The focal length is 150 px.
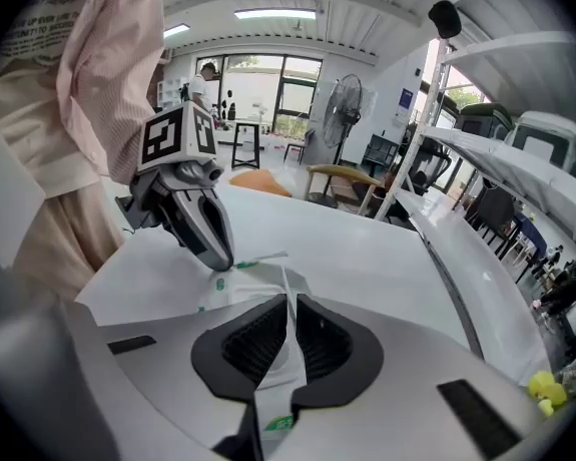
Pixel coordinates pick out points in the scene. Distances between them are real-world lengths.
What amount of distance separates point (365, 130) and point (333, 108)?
7.203ft

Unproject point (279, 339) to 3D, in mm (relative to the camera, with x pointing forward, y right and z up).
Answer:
(99, -6, -80)

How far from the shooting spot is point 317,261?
0.26m

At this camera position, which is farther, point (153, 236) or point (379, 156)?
point (379, 156)

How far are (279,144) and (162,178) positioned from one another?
11.814 feet

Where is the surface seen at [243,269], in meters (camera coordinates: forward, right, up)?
(0.182, -0.055, -0.048)

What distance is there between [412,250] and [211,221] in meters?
0.46

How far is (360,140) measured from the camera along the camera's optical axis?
2901 mm

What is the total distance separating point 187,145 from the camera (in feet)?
0.38

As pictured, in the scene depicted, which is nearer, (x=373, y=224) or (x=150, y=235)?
(x=150, y=235)

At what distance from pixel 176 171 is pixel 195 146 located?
0.110ft

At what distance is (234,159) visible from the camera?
2277 millimetres

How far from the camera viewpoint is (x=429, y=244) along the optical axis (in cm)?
45.6

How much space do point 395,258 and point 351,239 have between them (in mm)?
113

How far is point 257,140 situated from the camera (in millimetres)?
2240

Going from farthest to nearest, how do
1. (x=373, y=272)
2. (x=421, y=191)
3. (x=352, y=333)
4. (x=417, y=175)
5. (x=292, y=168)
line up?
(x=292, y=168) > (x=417, y=175) > (x=421, y=191) > (x=373, y=272) > (x=352, y=333)

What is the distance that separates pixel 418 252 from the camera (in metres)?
0.33

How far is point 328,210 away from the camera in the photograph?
39.6cm

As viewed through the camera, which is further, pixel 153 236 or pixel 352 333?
pixel 153 236

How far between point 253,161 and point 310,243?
8.661 feet

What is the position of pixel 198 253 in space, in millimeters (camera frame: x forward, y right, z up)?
(159, -102, -27)

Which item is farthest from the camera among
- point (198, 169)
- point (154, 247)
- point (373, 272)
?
point (373, 272)

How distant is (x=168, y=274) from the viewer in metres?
0.18
